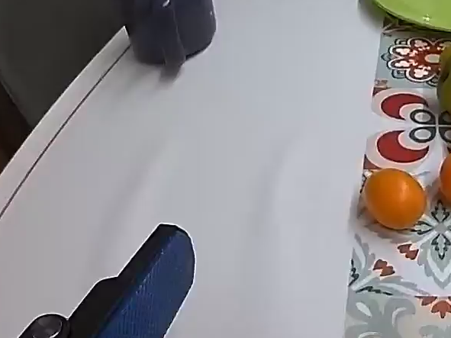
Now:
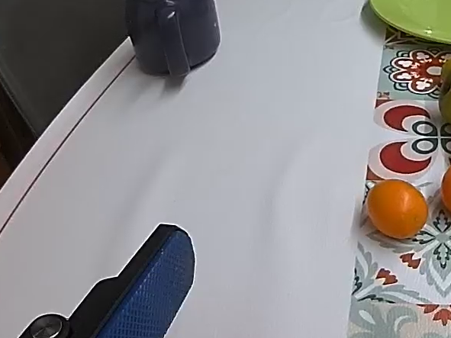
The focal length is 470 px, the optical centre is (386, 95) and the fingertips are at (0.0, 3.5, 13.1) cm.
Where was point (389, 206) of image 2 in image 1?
[387, 195]
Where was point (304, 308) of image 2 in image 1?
[299, 300]
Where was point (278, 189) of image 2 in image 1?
[273, 179]
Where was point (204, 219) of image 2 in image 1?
[201, 213]
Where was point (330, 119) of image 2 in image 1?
[325, 111]
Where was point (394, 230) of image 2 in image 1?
[391, 220]
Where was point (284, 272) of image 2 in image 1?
[279, 264]
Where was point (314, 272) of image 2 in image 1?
[310, 263]
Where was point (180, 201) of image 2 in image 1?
[176, 192]
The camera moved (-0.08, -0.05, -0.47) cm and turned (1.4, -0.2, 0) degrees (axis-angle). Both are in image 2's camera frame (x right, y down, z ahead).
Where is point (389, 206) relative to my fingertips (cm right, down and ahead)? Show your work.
In image 1: (387, 195)
Lens distortion: small
Without the rotation = (387, 195) rotated by (-1.4, 0.2, 0) degrees = (389, 207)
Shift in y = 207 − 206 = 1 px, too small to triangulate
Depth by eye ≈ 25.2 cm
Right of the camera = (x − centre x) × depth / focal length = (389 − 386) × 25.2 / 470 = 0.2 cm
Down from the camera = (y − centre y) × depth / focal length = (206 − 95) × 25.2 / 470 = 6.0 cm
Offset = (right, down, depth) − fingertips = (0.2, 6.0, 25.2) − (0.0, 3.5, 13.1) = (0.2, 2.5, 12.1) cm
Between the fingers? no
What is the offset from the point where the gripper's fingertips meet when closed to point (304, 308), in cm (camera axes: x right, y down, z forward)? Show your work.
In image 1: (299, 300)
Lens distortion: too large to triangulate
Depth by eye ≈ 22.4 cm
Right of the camera ≈ -4.3 cm
Down from the camera ≈ 11.1 cm
Offset = (right, down, depth) − fingertips = (-4.3, 11.1, 22.4) − (0.0, 3.5, 13.1) = (-4.3, 7.6, 9.3) cm
Between the fingers? no
